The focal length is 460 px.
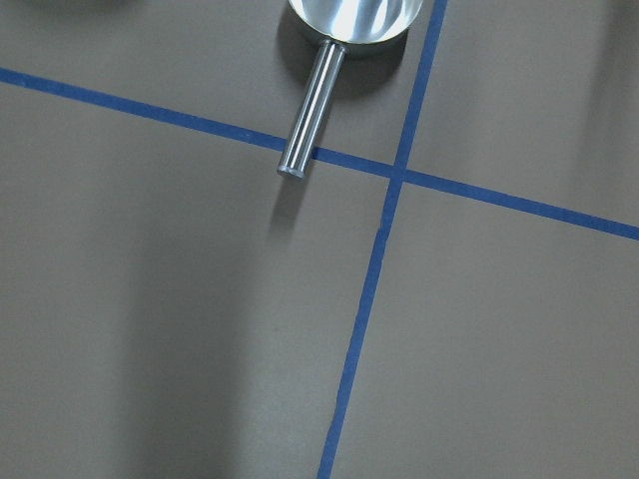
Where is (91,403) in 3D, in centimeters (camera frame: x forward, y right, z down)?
(34.6, -17.2, 12.4)

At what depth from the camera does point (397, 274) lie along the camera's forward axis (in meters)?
0.356

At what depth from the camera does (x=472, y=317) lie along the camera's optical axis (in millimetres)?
359

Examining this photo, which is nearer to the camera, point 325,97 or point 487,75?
point 325,97

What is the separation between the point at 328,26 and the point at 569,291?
0.273 metres

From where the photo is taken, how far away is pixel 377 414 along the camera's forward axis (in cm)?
35.6

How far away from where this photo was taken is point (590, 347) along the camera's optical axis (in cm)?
36.3

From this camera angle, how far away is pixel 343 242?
35.4 centimetres

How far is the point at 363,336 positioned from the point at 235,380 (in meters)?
0.104

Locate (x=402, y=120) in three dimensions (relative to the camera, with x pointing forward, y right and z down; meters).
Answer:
(0.355, 0.063, -0.091)

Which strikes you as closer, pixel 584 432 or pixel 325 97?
pixel 325 97

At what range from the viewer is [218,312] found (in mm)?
350

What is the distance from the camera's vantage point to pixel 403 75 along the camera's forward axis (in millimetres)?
354

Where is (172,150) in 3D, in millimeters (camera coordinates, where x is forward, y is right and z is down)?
(347, -112, -66)

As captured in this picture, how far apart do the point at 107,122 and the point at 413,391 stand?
310 millimetres

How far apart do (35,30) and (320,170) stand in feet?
0.775

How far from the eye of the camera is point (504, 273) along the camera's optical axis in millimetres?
360

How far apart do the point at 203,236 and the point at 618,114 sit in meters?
0.338

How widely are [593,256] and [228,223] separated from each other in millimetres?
286

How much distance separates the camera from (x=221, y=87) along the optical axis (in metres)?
0.348
